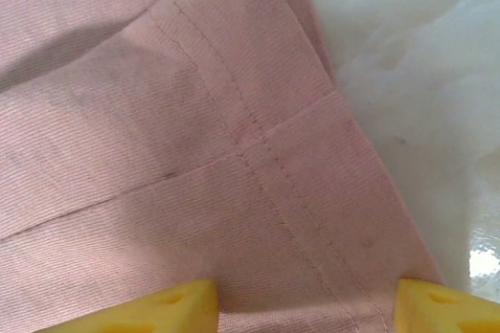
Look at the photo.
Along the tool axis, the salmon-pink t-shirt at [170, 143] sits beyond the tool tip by 1.7 centimetres.
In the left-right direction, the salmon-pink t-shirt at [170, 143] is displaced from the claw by 3.4 centimetres to the left.
